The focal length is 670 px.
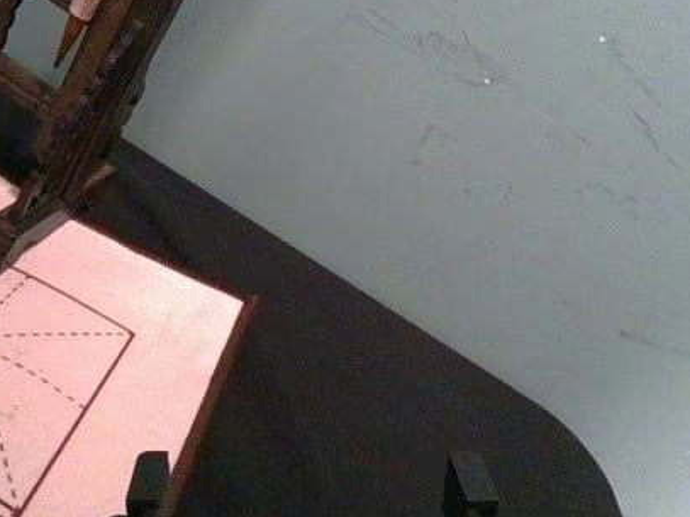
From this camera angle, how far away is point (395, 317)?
17.53 inches

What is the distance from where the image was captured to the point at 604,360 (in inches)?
18.33

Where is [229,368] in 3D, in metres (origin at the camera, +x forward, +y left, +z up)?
(0.296, 0.052, -0.050)

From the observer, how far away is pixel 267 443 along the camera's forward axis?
0.281 metres

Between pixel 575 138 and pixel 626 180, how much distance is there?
0.041 meters

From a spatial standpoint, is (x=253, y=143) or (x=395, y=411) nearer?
(x=395, y=411)

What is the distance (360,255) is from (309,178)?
0.061 meters

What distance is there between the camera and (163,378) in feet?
0.884

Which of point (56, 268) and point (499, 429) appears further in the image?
point (499, 429)

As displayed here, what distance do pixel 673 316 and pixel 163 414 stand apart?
34.2 cm

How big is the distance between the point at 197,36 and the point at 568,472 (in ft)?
1.139

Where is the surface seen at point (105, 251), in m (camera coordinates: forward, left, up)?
(0.306, 0.113, 0.003)

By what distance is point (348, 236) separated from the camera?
1.417 feet

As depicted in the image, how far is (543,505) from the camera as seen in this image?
37.9 cm

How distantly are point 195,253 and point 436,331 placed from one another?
18.4cm

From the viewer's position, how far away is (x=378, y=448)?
0.326 m

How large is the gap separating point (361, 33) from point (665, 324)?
270mm

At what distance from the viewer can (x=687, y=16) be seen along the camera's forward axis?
37.0 cm

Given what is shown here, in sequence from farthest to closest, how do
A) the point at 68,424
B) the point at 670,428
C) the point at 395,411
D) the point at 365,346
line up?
the point at 670,428 > the point at 365,346 > the point at 395,411 > the point at 68,424

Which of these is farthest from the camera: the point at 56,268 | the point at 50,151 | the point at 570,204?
the point at 570,204

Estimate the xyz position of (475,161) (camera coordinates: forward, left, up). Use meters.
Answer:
(0.408, -0.077, 0.058)

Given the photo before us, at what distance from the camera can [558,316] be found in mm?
452
